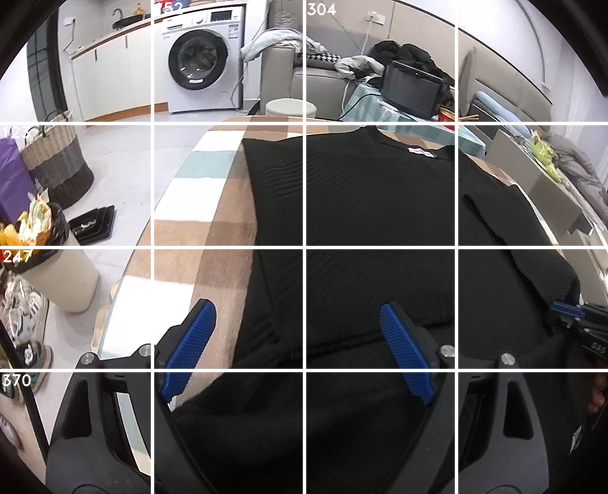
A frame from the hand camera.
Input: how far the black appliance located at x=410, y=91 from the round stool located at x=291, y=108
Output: Approx. 0.653 metres.
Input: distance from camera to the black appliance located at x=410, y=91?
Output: Approx. 0.825 metres.
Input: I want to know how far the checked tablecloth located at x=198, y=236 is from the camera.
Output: Approx. 0.220 metres.
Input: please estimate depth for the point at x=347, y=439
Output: Approx. 0.097 metres.
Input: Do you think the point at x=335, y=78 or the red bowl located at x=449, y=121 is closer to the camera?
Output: The red bowl located at x=449, y=121.
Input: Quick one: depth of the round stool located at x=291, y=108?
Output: Approx. 1.167 metres.
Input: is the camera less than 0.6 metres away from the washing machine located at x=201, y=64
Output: No.
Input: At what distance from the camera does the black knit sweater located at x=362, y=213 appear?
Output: Approx. 0.242 metres.
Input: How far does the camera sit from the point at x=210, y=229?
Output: Approx. 0.227 metres.
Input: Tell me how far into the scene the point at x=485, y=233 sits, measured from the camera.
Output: Approx. 0.256 metres.
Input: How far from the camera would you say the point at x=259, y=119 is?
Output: Approx. 0.415 metres.
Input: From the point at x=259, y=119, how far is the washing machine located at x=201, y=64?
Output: Approx. 1.837 metres.
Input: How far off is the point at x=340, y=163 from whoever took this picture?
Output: Approx. 0.302 metres.
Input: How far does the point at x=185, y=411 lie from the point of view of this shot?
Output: Approx. 0.102 metres.
